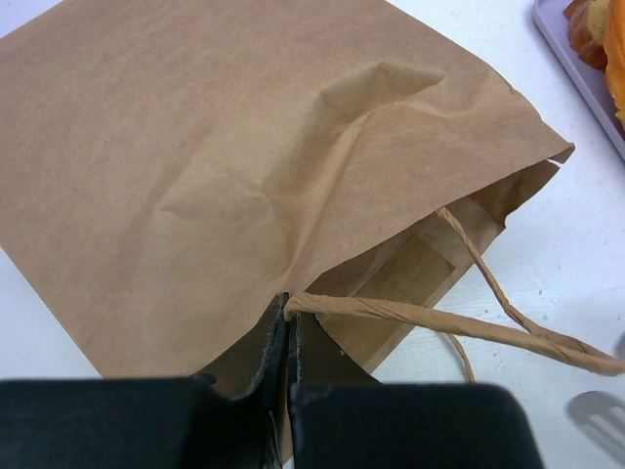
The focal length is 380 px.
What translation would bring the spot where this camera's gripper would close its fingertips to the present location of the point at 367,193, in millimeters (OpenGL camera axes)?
(28, 42, -8)

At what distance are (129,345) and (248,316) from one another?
5.7cm

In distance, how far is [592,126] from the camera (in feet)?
1.086

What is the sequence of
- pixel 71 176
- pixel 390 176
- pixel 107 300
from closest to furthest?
pixel 390 176 → pixel 107 300 → pixel 71 176

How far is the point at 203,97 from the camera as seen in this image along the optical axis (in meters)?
0.219

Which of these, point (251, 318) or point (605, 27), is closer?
point (251, 318)

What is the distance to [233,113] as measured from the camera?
0.210 m

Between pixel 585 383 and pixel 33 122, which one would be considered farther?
pixel 585 383

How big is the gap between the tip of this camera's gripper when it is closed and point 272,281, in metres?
0.034

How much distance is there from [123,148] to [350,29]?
146 millimetres

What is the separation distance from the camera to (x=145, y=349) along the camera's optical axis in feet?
0.566

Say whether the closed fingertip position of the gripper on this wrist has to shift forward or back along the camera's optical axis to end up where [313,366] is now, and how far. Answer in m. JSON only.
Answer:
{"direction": "back", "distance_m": 0.069}

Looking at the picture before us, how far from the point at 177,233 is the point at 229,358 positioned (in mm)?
118

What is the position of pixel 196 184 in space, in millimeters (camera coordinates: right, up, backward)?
(-63, 27, -195)

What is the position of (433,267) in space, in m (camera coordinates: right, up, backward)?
(0.083, -0.021, -0.276)

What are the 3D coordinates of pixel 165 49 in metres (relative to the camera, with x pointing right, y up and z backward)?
(-0.098, 0.120, -0.240)

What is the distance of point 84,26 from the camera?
26.1 centimetres

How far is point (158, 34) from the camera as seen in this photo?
246 millimetres

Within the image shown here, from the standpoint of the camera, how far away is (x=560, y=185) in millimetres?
315

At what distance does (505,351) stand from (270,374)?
250 mm

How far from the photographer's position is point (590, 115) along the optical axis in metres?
0.335

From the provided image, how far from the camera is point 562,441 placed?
25.2cm

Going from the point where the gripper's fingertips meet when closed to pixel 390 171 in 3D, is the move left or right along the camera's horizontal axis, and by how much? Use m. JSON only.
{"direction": "right", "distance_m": 0.039}

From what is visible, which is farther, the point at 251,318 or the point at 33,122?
the point at 33,122

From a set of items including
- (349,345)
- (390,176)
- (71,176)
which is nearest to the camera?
(390,176)

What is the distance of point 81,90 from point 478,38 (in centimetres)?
34.7
